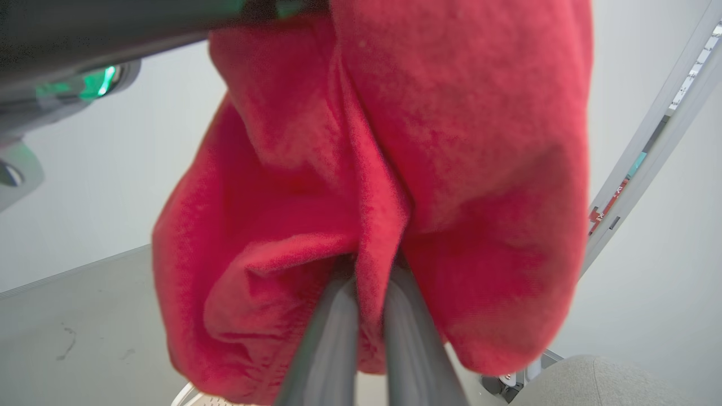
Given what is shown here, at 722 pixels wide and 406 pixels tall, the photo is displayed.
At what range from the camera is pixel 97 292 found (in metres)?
0.64

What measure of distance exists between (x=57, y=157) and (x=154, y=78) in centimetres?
23.7

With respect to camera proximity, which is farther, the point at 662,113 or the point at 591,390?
the point at 662,113

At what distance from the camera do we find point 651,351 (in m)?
0.65

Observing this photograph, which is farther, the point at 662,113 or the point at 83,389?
the point at 662,113

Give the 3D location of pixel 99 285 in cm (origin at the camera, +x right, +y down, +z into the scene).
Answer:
(-64.7, 20.7, 66.3)

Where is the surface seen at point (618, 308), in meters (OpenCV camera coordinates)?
(0.656, 0.270, 0.670)

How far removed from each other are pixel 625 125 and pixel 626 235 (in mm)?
258

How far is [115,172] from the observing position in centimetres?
58.8

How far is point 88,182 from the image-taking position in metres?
0.55

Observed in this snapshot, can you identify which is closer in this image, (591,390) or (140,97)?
(591,390)

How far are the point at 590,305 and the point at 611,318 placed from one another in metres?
0.06

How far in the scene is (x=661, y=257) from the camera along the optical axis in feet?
2.00

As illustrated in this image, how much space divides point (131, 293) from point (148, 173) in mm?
306

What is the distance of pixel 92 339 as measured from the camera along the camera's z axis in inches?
21.66

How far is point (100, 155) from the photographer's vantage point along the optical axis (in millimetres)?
550

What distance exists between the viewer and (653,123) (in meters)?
0.58

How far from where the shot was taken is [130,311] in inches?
24.79

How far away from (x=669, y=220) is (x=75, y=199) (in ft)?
4.22

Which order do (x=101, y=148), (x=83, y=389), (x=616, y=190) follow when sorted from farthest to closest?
(x=616, y=190), (x=101, y=148), (x=83, y=389)

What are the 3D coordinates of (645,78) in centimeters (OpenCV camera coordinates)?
(62.0, -27.0, 56.4)

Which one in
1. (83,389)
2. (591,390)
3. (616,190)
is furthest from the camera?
(616,190)

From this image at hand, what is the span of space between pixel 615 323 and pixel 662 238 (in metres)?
0.24
